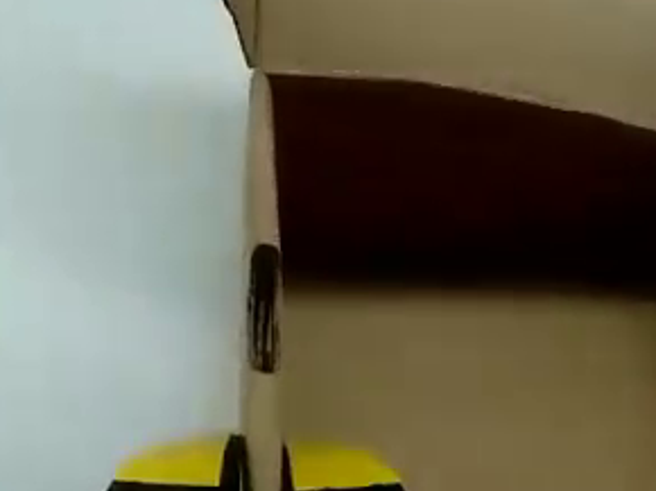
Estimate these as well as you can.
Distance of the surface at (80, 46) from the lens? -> 25.9 cm
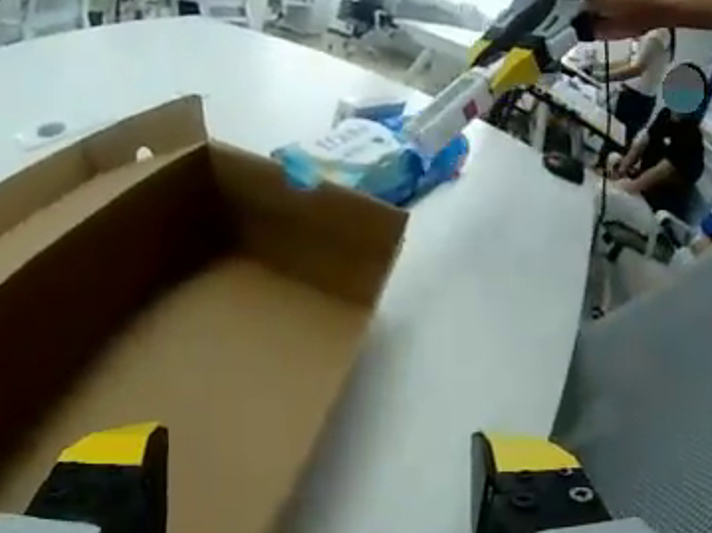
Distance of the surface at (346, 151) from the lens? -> 36.7 cm
